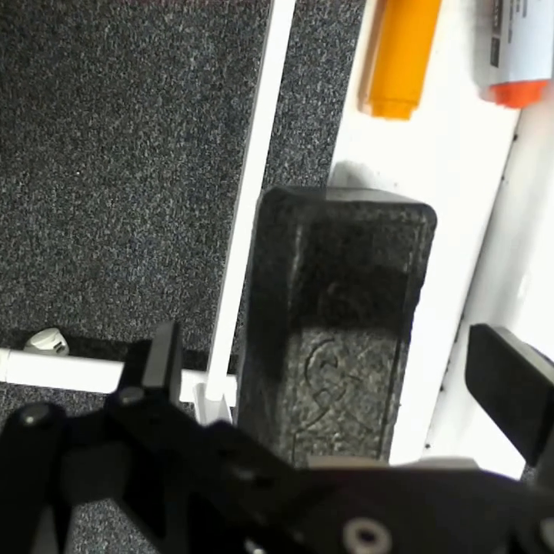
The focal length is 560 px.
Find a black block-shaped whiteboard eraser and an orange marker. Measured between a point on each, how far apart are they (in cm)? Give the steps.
Black block-shaped whiteboard eraser: at (342, 308), depth ≈ 16.9 cm
Orange marker: at (403, 57), depth ≈ 17.9 cm
Difference in the image plane ≈ 8.3 cm
Depth difference = 17.9 - 16.9 = 1.0 cm
Straight-line distance = sqrt(difference in the image plane^2 + depth difference^2) = sqrt(8.3^2 + 1.0^2) = 8.4 cm
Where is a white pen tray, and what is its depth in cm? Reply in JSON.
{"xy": [453, 201], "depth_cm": 20.6}
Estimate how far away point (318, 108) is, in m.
0.87
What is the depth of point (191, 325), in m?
0.96
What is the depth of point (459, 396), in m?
0.22
